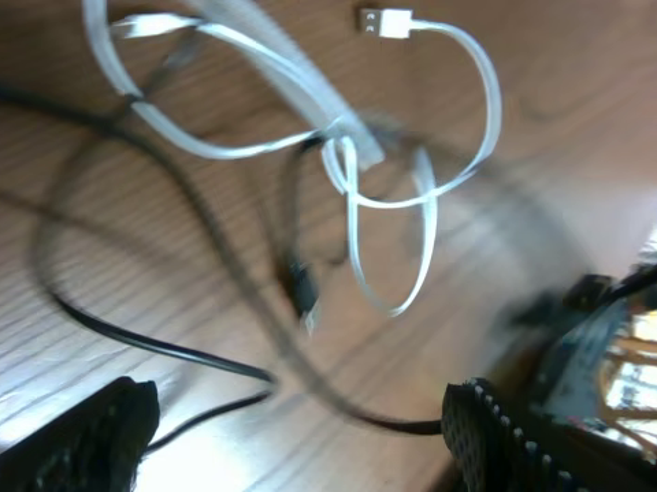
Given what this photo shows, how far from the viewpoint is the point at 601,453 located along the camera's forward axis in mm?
299

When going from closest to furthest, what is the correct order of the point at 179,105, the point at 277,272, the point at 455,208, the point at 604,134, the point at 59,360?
the point at 59,360, the point at 179,105, the point at 277,272, the point at 455,208, the point at 604,134

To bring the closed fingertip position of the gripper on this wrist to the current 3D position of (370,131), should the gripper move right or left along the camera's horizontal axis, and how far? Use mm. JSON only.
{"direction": "right", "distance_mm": 30}

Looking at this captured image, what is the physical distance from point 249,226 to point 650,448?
27.4cm

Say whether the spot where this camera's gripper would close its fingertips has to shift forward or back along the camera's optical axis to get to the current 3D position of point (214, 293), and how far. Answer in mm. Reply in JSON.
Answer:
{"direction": "forward", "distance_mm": 104}

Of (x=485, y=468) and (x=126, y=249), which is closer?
(x=485, y=468)

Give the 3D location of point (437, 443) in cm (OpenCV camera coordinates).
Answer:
(7.6, 13.8, 31.4)

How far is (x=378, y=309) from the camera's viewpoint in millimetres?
269

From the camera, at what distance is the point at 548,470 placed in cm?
6.5

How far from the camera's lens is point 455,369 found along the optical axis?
32.3cm

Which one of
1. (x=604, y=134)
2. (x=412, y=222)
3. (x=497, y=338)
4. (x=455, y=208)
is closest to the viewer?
(x=412, y=222)

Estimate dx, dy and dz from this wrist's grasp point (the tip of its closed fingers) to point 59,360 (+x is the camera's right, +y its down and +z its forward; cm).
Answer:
(-9.4, 0.9, 6.4)

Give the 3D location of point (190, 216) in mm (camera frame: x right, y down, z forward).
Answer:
(-60, -13, 190)

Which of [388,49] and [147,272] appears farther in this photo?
[388,49]

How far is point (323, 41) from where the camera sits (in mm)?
232

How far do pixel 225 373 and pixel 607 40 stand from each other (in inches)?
19.90

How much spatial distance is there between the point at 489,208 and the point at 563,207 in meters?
0.12

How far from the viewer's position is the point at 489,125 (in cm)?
33.7

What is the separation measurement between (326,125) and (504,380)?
0.863ft

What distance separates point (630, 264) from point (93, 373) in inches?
23.29

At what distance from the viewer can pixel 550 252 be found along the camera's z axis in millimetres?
410

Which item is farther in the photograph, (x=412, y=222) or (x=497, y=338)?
(x=497, y=338)

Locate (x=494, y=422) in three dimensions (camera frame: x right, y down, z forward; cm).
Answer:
(3.0, 3.2, 8.1)

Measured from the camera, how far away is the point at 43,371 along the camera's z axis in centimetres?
15.5

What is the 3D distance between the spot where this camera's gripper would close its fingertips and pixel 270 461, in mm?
151

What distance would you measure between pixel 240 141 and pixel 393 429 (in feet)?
0.66

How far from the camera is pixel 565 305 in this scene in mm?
437
